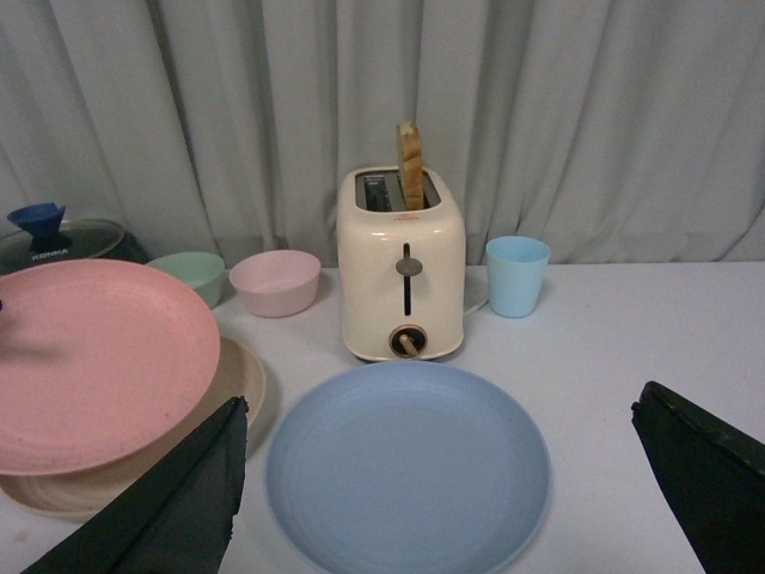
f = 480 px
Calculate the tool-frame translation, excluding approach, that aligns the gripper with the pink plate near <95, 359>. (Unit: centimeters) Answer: Left 26 cm and down 19 cm.
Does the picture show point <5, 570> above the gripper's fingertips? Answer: No.
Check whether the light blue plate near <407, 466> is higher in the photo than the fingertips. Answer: No.
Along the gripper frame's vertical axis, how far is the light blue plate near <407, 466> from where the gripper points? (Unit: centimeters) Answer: Down 26 cm.
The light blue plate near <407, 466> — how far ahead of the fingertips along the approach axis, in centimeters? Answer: 20 cm.
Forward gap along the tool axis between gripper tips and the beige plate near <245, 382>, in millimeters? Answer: 299 mm.
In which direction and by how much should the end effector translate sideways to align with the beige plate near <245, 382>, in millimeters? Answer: Left 150 mm.
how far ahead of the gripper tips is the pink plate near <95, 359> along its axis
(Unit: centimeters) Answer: 26 cm.
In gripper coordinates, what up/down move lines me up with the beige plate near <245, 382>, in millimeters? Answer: Down 253 mm.
